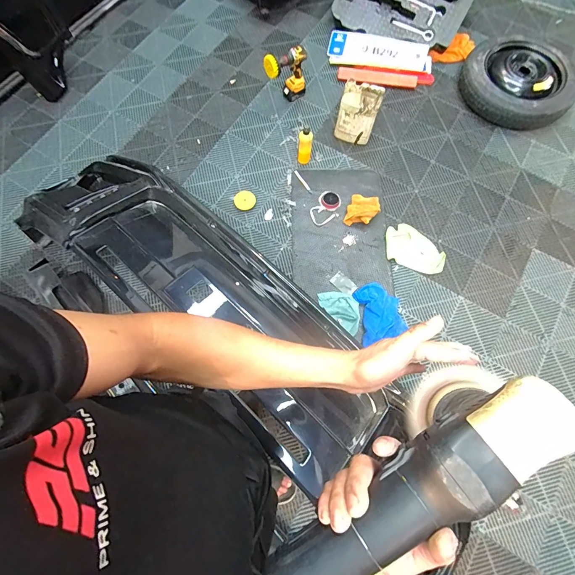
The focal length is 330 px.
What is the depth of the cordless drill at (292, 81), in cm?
163.0
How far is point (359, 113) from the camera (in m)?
1.48
